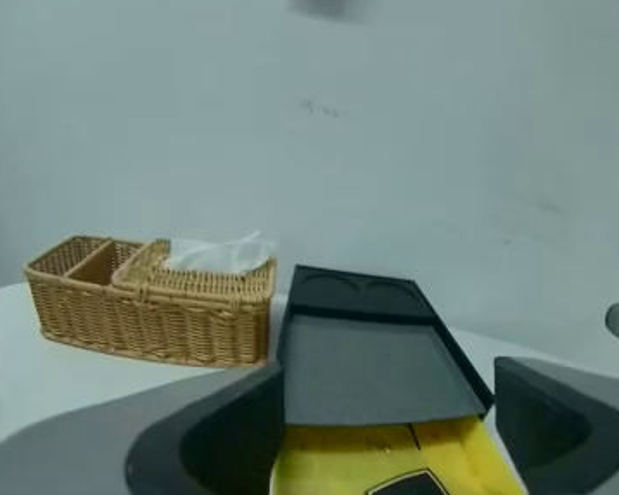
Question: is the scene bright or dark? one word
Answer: Bright

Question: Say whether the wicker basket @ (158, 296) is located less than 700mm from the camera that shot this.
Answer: yes

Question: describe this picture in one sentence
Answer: A wicker basket with a tissue poking out sits on a white table beside a black tray-like object with a grey panel and a yellow section in front, with dark gripper fingers at the bottom and a plain pale wall behind.

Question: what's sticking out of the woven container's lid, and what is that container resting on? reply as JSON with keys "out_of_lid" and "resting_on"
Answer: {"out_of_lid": "white tissue", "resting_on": "white table"}

